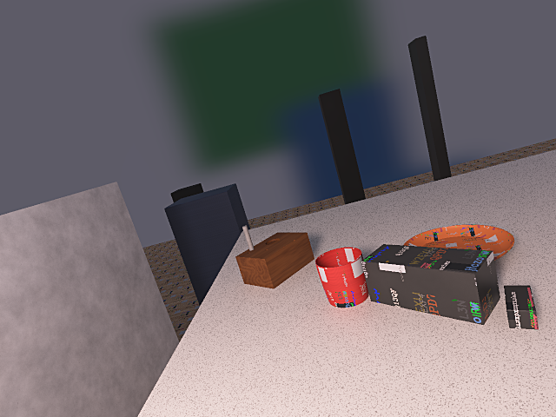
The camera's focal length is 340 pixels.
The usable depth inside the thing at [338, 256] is 6 cm.
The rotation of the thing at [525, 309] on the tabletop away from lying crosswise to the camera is 60 degrees.
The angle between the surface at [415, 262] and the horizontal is 1 degree.
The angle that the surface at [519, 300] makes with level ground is 0 degrees.
